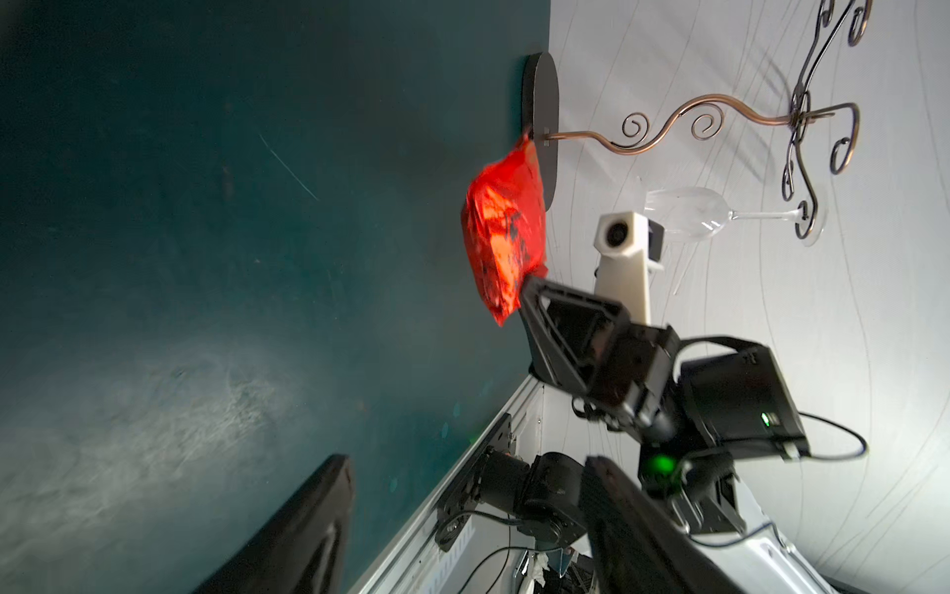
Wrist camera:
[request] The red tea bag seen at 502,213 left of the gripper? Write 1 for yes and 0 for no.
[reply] 0
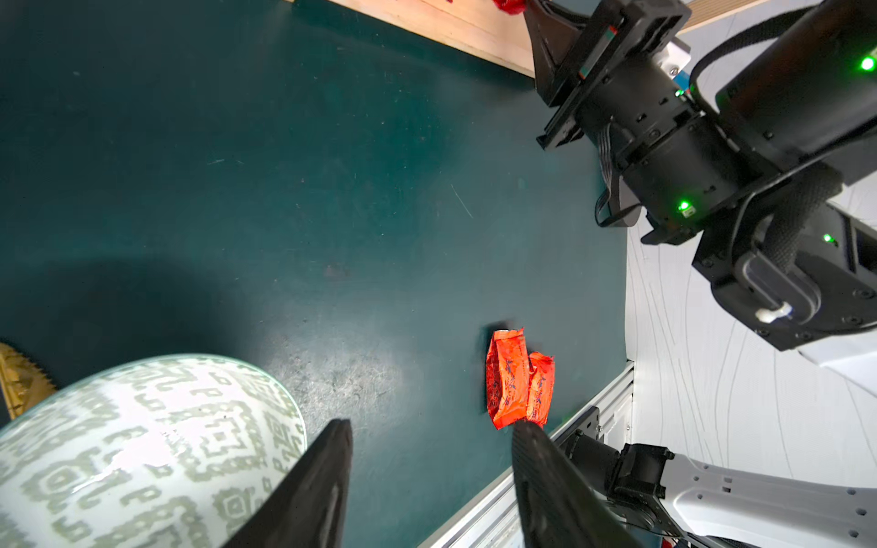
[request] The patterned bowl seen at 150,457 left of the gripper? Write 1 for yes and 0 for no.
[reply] 1
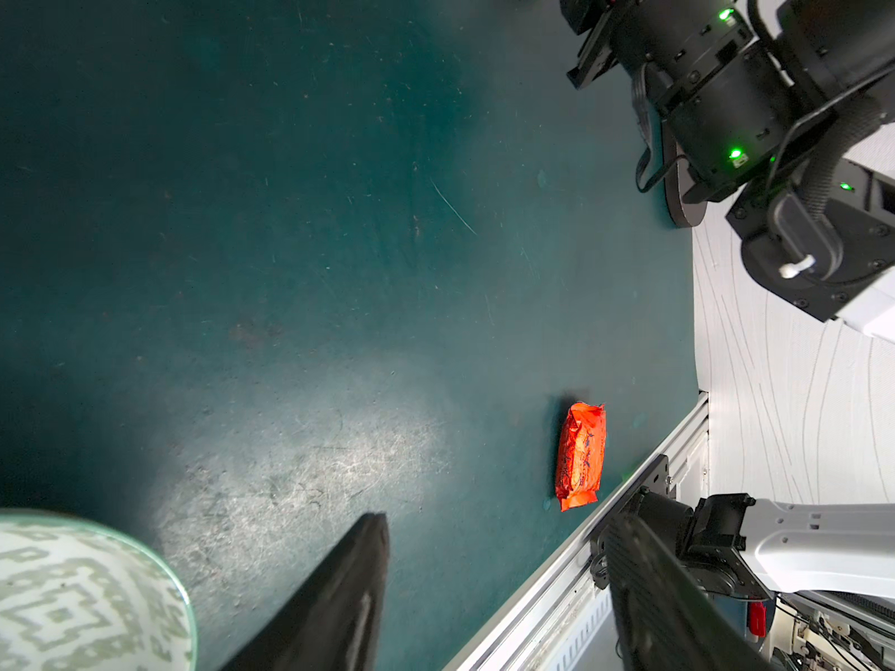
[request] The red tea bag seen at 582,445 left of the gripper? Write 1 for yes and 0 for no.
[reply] 0
